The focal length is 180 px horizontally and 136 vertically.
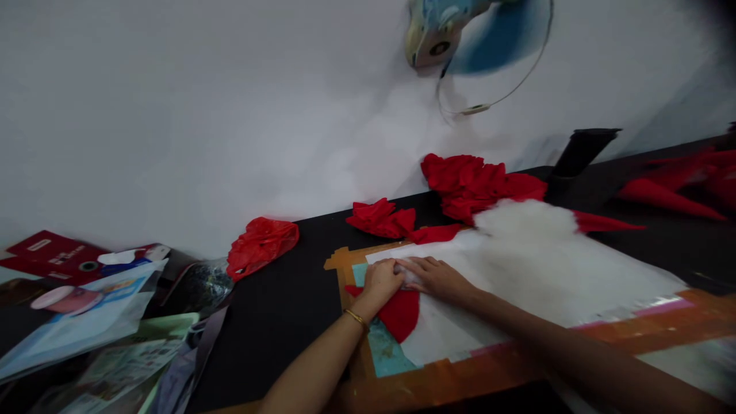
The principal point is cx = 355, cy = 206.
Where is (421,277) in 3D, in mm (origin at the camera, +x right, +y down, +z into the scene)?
(134, 190, 365)

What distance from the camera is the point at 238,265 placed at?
54.5 cm

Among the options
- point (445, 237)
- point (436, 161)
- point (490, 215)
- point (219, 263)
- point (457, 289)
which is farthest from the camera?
point (219, 263)

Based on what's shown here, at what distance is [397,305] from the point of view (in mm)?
348

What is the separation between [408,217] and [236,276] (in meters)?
0.551

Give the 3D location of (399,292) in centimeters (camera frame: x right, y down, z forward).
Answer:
(8.7, 22.9, 36.2)

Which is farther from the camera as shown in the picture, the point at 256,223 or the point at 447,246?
the point at 256,223

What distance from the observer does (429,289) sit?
361mm

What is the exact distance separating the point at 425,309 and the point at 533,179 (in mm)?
592

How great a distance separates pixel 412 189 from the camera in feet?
2.241

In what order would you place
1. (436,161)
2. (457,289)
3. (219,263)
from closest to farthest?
(457,289)
(436,161)
(219,263)

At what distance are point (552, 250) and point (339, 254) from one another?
47.4cm

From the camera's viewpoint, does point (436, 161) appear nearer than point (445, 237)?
No

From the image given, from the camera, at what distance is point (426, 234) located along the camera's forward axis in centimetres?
49.5

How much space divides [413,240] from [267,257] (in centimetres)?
43.7

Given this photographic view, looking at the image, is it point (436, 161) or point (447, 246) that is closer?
point (447, 246)

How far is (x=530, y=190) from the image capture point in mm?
517

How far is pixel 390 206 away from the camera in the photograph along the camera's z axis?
0.605 meters

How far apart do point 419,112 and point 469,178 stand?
0.287 meters

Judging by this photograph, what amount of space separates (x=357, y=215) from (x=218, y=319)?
0.462 meters

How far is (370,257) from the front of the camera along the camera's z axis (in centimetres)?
49.4

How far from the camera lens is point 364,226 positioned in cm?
55.8

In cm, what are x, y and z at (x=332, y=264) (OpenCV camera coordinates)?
(-6.4, 21.3, 49.7)
